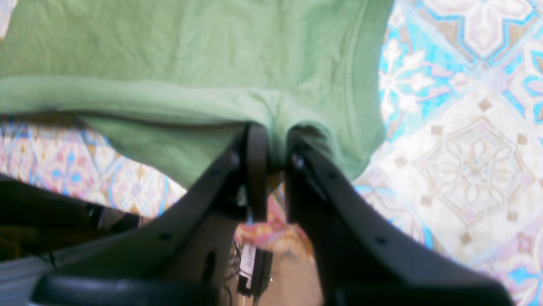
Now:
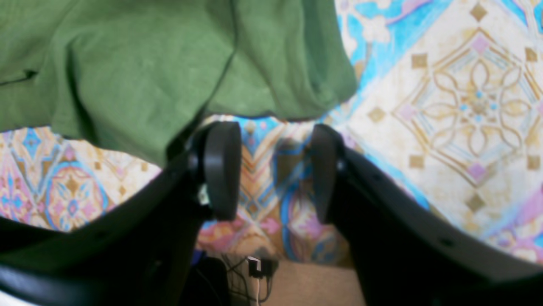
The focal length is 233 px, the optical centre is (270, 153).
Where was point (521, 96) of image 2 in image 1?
[508, 167]
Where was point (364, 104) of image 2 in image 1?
[393, 152]
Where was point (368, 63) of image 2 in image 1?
[400, 124]
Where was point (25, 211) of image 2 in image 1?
[84, 186]
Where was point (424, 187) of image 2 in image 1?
[429, 220]
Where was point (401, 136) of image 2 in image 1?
[417, 180]
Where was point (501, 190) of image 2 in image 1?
[485, 232]
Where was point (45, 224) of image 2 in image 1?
[103, 200]
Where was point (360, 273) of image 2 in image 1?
on the gripper
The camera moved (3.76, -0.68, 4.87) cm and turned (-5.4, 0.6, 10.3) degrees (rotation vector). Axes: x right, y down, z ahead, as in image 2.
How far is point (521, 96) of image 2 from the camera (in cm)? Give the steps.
In image 1: (508, 167)
Lens distortion: too large to triangulate
Estimated depth ≈ 11.1 cm
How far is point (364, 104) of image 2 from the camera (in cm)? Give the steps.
In image 1: (393, 152)
Lens distortion: small
Without the rotation = (393, 152) rotated by (5.4, -0.6, -10.3) degrees = (387, 108)
Disparity in x = 387 − 364 = 23 px
Pixels from centre = 387 − 270 = 117 px
Depth = (focal length × move right − pixels from centre × move ahead) ÷ disparity = (233 × 3.76 − 117 × 4.87) ÷ 23 = (876.08 − 569.79) ÷ 23 = 306.29 ÷ 23 = 13.3 cm
